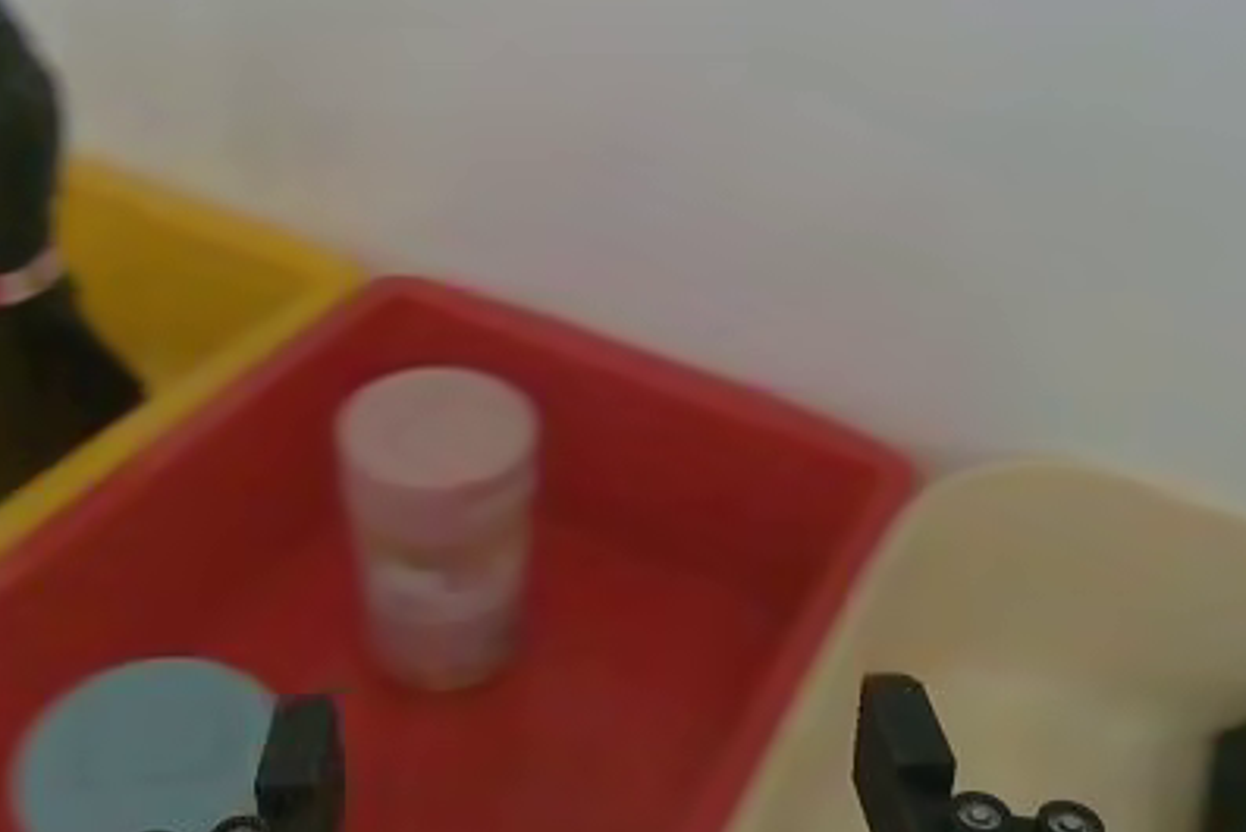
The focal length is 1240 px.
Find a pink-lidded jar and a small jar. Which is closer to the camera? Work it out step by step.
Pink-lidded jar: pixel (437, 444), depth ~ 31.0 cm
Small jar: pixel (152, 748), depth ~ 23.1 cm
Compare the depths: 23.1 < 31.0
Closer: small jar
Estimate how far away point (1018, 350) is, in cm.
32.8
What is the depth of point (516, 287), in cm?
39.5
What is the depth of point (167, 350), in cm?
45.0
